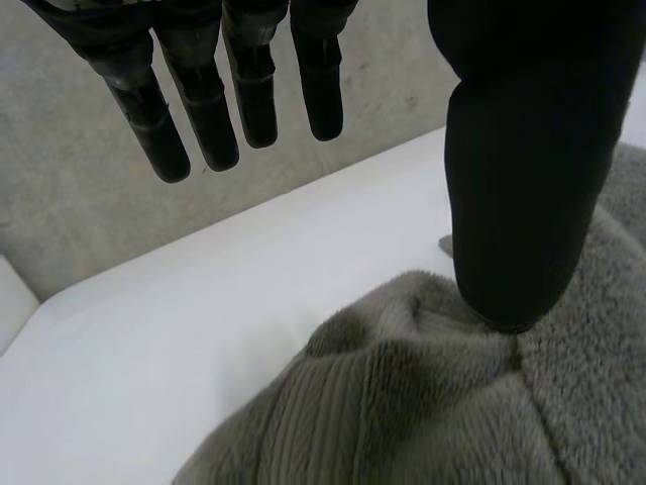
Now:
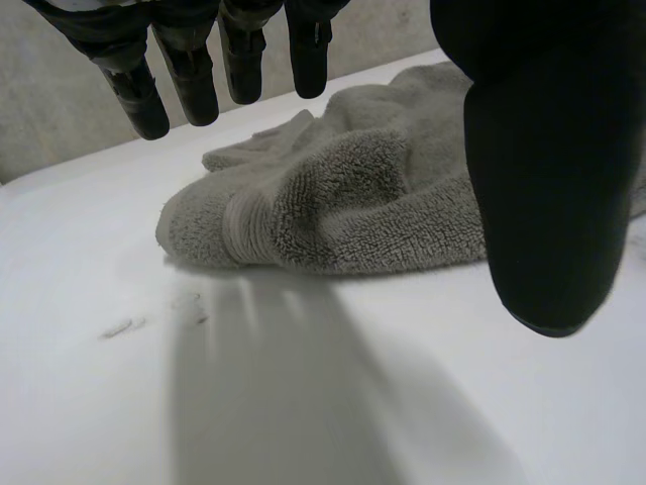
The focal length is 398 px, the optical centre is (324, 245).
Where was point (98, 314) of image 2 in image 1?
out of view
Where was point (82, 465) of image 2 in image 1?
out of view
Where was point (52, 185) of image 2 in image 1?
[88, 305]
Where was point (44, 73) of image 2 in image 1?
[78, 195]
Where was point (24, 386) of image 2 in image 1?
out of view
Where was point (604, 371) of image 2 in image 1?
out of view
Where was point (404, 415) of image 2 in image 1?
out of view
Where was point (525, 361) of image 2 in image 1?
out of view
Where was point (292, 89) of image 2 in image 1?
[310, 180]
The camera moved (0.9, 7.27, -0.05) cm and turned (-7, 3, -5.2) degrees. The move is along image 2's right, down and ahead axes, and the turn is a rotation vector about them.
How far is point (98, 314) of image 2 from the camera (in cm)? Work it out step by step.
Match in image 1: out of view, so can't triangulate
Depth ≈ 24.6 cm
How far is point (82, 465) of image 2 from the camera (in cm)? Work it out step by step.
Match in image 1: out of view, so can't triangulate
Depth ≈ 15.6 cm
